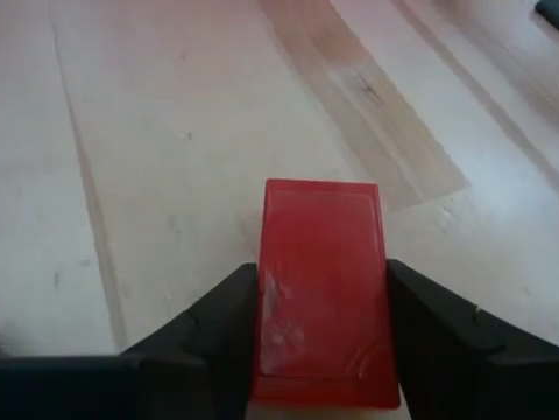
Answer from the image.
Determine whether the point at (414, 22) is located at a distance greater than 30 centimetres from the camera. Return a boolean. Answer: false
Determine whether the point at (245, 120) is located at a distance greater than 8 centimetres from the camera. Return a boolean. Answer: true
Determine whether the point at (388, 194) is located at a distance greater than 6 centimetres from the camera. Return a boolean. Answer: true
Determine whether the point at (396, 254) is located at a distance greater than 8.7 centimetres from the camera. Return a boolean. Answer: true
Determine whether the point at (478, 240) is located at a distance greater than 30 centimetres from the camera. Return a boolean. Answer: false
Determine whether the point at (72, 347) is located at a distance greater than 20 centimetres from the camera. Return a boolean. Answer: false
